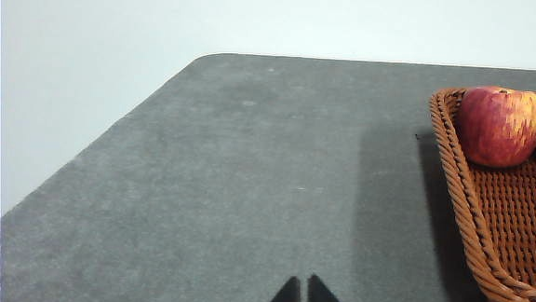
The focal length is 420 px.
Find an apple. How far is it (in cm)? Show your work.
Location: (497, 125)
Edge pixels: (498, 87), (498, 167)
Apparent size = 167 - 87 = 80 px
Real size ≈ 7.0 cm
Depth = focal length * real size / apparent size = 420 * 7.0 / 80 = 36.8 cm
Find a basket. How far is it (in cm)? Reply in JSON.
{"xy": [526, 233], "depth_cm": 31.4}
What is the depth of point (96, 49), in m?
0.741
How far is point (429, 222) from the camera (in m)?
0.337
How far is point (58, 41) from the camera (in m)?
0.740
